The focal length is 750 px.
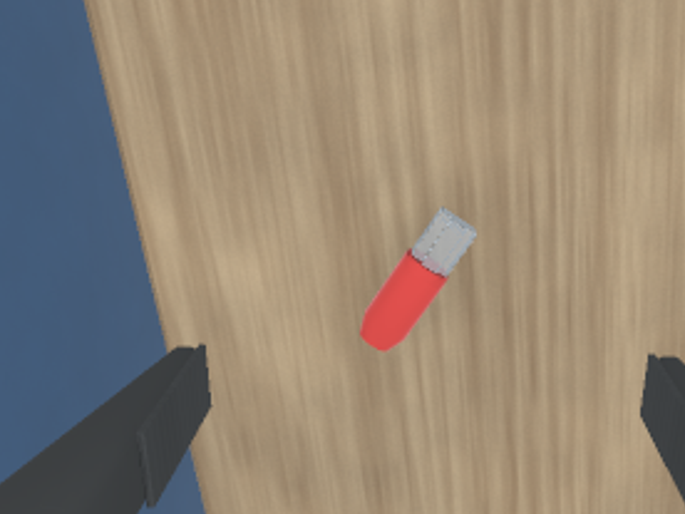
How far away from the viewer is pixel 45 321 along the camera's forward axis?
712mm

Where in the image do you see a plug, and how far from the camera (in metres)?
(415, 281), 0.206 metres

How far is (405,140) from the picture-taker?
0.209 m

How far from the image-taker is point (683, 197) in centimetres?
20.4

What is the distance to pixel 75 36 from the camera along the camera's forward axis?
83.5 centimetres

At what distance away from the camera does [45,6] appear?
2.566ft

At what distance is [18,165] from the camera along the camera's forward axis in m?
0.702

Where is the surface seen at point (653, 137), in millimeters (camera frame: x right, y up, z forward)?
(85, 33, 200)

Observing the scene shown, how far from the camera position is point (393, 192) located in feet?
0.702

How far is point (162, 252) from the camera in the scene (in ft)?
0.747
